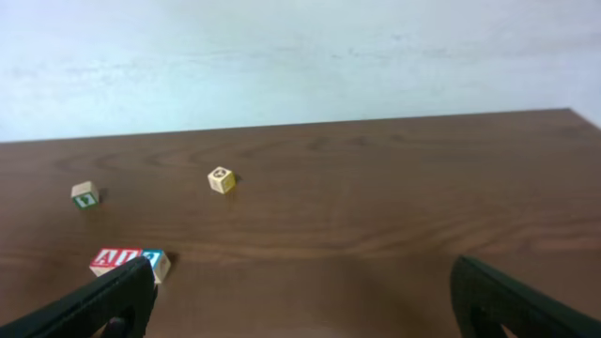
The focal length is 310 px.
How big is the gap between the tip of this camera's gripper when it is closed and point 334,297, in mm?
294

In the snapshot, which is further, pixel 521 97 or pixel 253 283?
pixel 521 97

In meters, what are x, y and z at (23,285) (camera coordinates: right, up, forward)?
(-0.367, -0.158, 0.404)

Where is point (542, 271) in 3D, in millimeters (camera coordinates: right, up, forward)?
(295, -126, 363)

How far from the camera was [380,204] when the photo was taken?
470 mm

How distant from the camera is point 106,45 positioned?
614 millimetres

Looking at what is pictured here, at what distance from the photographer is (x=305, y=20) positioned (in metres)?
0.575

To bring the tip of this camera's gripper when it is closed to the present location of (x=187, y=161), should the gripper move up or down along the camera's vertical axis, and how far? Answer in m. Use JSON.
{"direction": "up", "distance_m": 0.046}

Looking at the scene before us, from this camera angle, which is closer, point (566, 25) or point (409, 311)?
point (409, 311)

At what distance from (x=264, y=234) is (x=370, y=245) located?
0.491ft

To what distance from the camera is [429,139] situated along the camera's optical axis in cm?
59.0

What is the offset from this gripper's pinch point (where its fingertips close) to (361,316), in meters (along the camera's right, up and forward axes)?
(0.071, -0.132, 0.245)

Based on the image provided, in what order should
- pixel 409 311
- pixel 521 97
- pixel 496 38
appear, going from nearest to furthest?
pixel 409 311
pixel 496 38
pixel 521 97

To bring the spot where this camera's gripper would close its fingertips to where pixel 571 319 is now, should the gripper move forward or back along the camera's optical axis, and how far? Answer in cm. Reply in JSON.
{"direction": "back", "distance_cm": 3.7}

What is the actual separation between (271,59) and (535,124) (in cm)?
54.6

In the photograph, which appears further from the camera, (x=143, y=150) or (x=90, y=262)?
(x=143, y=150)

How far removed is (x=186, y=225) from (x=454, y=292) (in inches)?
17.10

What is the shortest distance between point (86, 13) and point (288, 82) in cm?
40.9

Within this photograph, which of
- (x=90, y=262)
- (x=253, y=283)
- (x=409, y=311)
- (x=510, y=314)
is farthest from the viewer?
(x=90, y=262)

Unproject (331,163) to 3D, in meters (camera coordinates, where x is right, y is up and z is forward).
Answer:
(0.061, 0.007, 0.557)

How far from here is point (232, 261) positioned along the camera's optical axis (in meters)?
0.409

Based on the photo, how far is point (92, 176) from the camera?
58.3 cm

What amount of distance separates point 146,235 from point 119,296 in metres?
0.426

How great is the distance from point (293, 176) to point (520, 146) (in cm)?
41.9

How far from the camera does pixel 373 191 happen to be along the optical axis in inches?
19.42

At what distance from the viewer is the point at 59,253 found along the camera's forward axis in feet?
1.446

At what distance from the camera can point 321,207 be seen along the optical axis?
47.4 cm
